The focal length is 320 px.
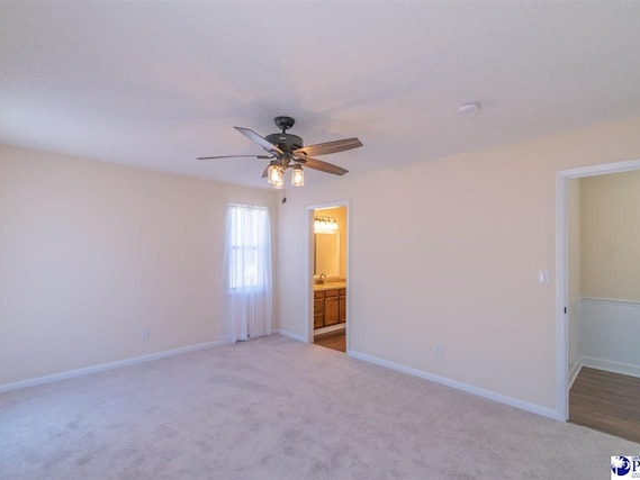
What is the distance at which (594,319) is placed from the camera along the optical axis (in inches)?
160

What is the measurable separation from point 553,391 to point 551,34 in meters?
2.81

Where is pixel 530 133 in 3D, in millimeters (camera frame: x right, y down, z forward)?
(1842, -935, 2828)

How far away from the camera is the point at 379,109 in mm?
2359

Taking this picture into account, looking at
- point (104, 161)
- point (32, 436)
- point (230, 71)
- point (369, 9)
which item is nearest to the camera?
point (369, 9)

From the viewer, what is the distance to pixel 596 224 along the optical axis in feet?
13.4

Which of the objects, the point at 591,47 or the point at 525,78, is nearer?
the point at 591,47

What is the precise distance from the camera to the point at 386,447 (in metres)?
2.39

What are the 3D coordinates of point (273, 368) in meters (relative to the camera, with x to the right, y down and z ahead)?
(-0.56, 1.57, 3.96)

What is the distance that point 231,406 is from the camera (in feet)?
9.86

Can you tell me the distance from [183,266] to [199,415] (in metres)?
2.26

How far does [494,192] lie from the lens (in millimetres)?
3227

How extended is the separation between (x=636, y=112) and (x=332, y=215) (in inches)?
195

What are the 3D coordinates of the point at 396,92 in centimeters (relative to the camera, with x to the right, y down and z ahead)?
(50, -96, 211)

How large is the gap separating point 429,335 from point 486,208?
1534 mm

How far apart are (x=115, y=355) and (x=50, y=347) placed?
66cm

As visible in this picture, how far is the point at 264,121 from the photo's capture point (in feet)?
8.52

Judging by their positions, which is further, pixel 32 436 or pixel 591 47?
pixel 32 436

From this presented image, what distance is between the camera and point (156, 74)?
6.32ft

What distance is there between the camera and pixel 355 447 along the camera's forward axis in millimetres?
2385

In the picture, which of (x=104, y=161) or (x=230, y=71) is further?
(x=104, y=161)

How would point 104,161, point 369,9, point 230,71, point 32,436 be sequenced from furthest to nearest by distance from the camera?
point 104,161 → point 32,436 → point 230,71 → point 369,9

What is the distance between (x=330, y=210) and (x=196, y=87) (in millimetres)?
4942
